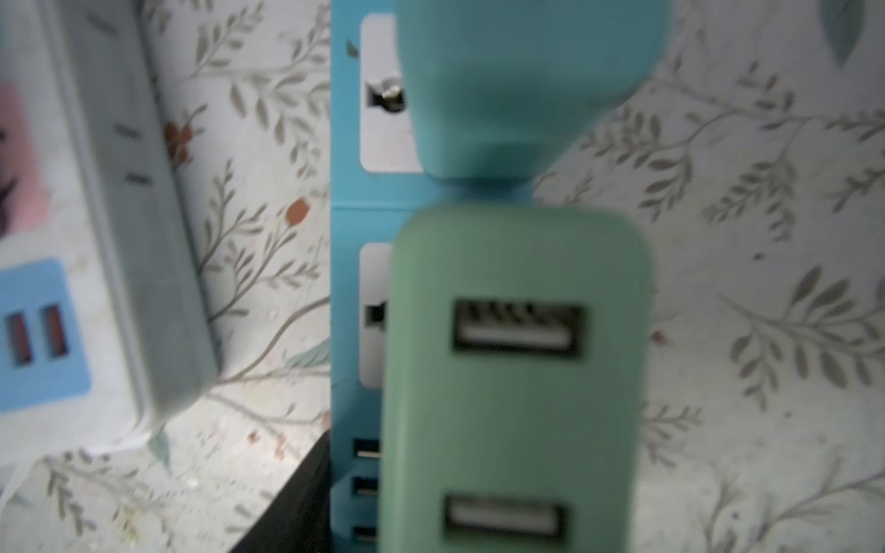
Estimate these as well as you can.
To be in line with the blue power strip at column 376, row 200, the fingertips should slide 1.1 centimetres left.
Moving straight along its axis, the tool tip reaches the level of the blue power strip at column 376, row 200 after 1.1 centimetres.
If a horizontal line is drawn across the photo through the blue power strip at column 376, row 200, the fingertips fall below it.
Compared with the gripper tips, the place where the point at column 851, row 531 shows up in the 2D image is lower.
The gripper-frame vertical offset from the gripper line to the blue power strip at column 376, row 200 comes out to 6.8 centimetres up.
